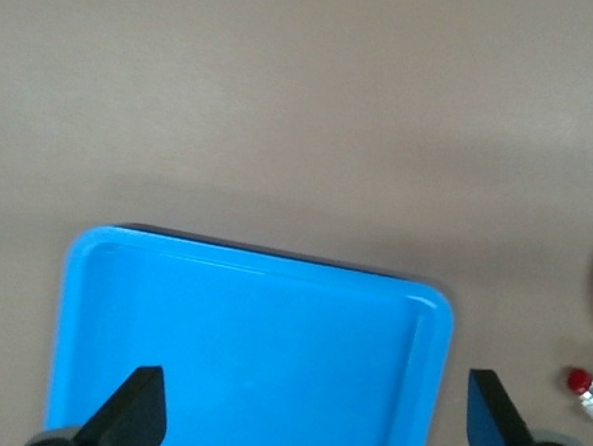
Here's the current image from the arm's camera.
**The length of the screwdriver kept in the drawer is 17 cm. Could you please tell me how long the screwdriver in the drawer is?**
The screwdriver in the drawer is 17 cm long.

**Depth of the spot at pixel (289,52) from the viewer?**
43.7cm

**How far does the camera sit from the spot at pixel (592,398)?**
45.5cm

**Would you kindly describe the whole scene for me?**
A bright blue tray with rounded corners lies at an angle on a plain greyish-brown surface, and no items can be seen in the visible part of it. Two dark gripper fingers reach in from the bottom edge, one over the tray and one to its right. A small red and silvery item is partly visible at the right edge.

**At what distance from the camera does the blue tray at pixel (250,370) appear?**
48.6cm

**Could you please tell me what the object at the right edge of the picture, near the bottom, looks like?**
It is a small item with a rounded red end and a shiny, silvery or clear part, cut off by the edge of the picture.

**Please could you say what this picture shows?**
The picture shows a blue tray on a greyish-brown surface, with two dark gripper fingers at the bottom and a small red-ended item at the right edge.

